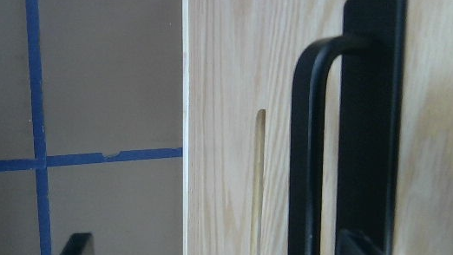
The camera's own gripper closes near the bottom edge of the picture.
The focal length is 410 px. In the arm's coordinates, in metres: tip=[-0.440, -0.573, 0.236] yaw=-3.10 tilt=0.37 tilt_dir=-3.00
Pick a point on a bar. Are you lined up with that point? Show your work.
Bar: at (304, 200)
Going straight down, the gripper lands at: (113, 149)
Gap right in the image ≈ 0.030 m
Gap up in the image ≈ 0.019 m (measured in the arm's xy plane; from this camera angle, the point appears below the landing spot)
Image right, in the arm's axes = (cos(yaw), sin(yaw)) = (cos(-3.10), sin(-3.10)) = (-0.999, -0.042)
Image up, in the arm's axes = (-sin(yaw), cos(yaw)) = (0.042, -0.999)
Move = gap right × image right + gap up × image up = 0.030 × (-0.999, -0.042) + 0.019 × (0.042, -0.999) = (-0.029, -0.020) m
Goal = tip + move = (-0.440, -0.573) + (-0.029, -0.020) = (-0.469, -0.593) m
Distance to move = √((-0.029)² + (-0.020)²) = 0.035 m
Lined up (within 0.02 m)? 0.035 ≥ 0.02, so no
